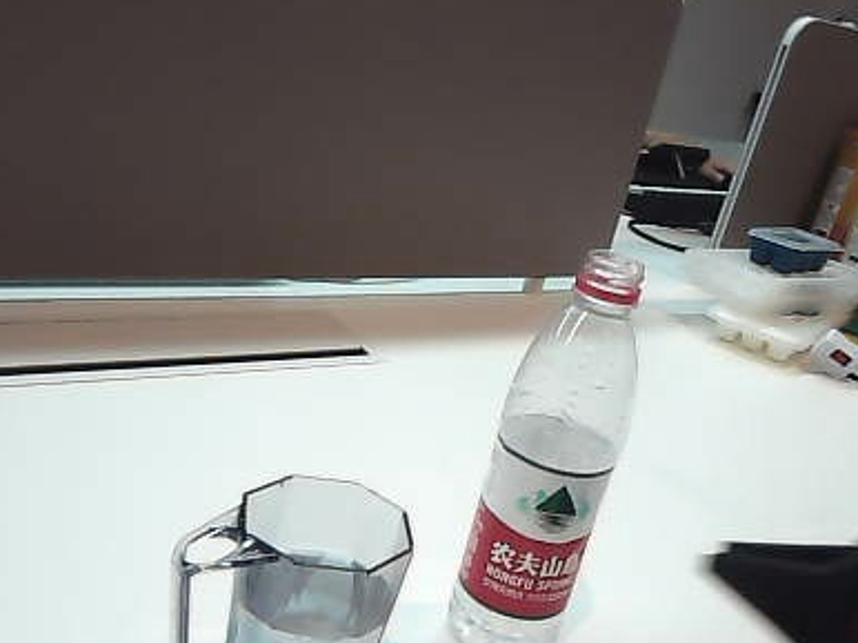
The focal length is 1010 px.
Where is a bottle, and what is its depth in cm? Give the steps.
Position in the image: (563, 426)
Opposite edges: (497, 439), (607, 475)
Apparent size = sqrt((607 - 497)^2 + (475 - 439)^2) = 116 px
Actual size ≈ 6.0 cm
Depth = focal length * actual size / apparent size = 1010 * 6.0 / 116 = 52.2 cm
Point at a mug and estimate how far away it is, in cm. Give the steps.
Position in the image: (312, 604)
Opposite edges: (174, 558), (381, 634)
Apparent size = sqrt((381 - 174)^2 + (634 - 558)^2) = 221 px
Actual size ≈ 10.2 cm
Depth = focal length * actual size / apparent size = 1010 * 10.2 / 221 = 46.6 cm
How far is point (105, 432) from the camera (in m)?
0.700
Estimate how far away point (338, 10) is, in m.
0.860
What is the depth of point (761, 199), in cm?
126.1
